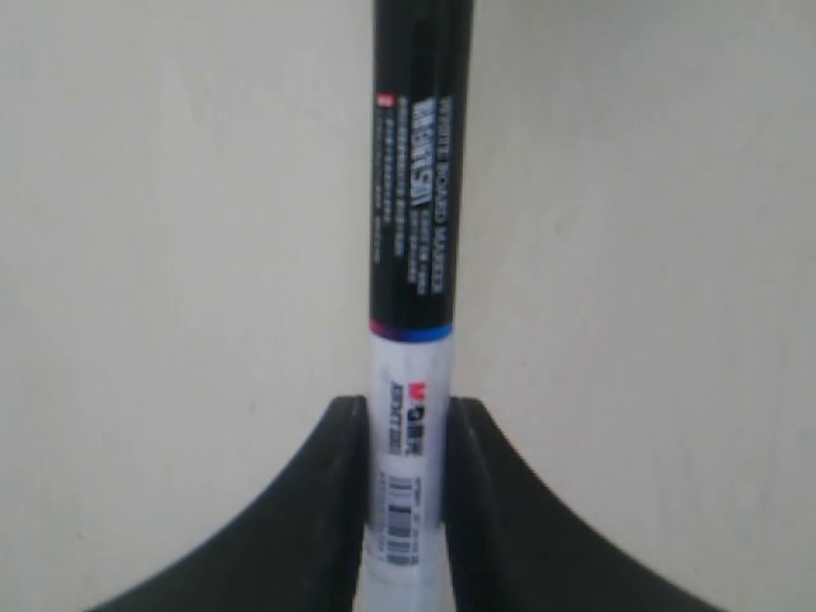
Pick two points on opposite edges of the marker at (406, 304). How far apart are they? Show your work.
Actual size ≈ 1.3 cm
Edges: (370, 304), (453, 306)
Size in pixels = √((453 - 370)² + (306 - 304)²) = 83 px
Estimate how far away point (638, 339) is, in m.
0.141
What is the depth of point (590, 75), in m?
0.122
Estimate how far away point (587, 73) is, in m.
0.123
